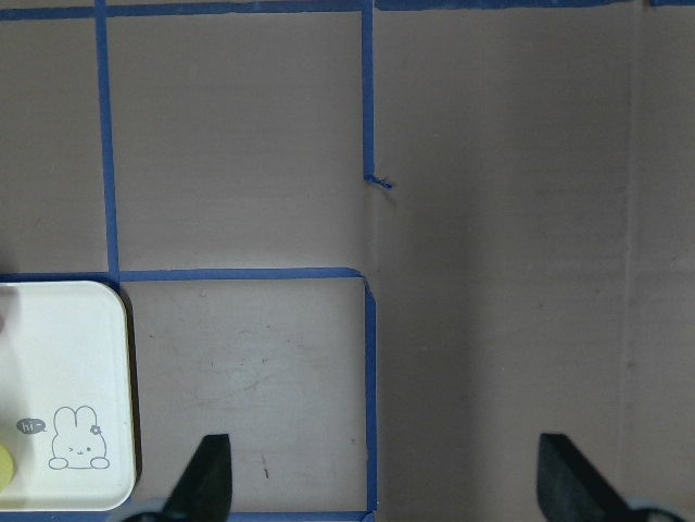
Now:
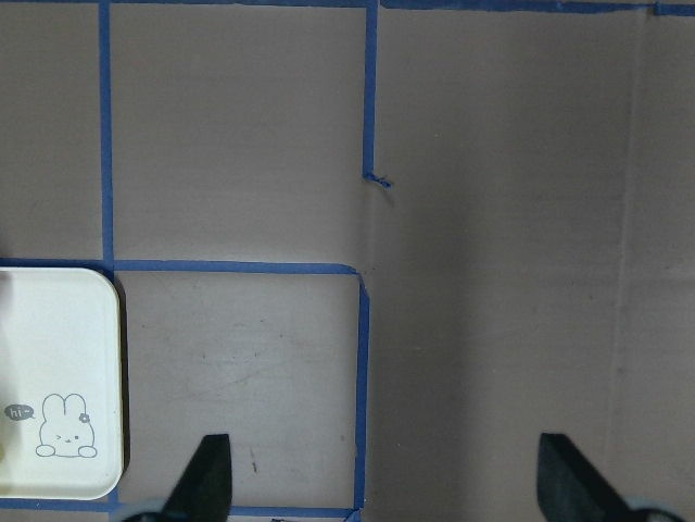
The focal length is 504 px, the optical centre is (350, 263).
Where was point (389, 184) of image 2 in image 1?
[390, 185]
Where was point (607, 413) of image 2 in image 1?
[619, 408]
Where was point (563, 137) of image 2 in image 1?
[563, 132]
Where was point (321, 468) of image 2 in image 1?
[333, 472]
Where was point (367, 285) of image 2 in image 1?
[372, 287]
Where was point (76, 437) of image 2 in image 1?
[88, 449]
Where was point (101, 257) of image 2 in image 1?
[106, 269]
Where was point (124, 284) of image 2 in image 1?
[130, 295]
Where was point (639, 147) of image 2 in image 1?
[640, 139]
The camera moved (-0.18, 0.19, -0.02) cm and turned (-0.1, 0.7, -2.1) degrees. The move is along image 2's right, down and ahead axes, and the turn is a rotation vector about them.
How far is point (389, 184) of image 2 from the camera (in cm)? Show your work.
Same point in image 1: (390, 185)
Lens distortion: small
Without the rotation = (390, 185) rotated by (0.1, -0.7, 2.1) degrees = (387, 186)
Disparity in x = 387 − 389 = -2 px, too small to triangulate
Estimated depth ≈ 46.5 cm
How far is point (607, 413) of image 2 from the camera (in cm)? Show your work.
Same point in image 1: (619, 408)
Lens distortion: small
Without the rotation = (619, 408) rotated by (0.1, -0.7, 2.1) degrees = (606, 416)
Disparity in y = 416 − 413 = 3 px, too small to triangulate
Estimated depth ≈ 48.4 cm
